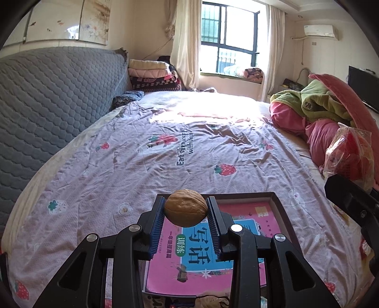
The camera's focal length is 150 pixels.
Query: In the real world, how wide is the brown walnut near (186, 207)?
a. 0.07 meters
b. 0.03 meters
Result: b
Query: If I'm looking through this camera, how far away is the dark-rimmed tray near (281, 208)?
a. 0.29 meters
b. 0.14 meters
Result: a
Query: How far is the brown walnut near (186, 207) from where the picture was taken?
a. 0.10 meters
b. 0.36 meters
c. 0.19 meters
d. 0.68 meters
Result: a
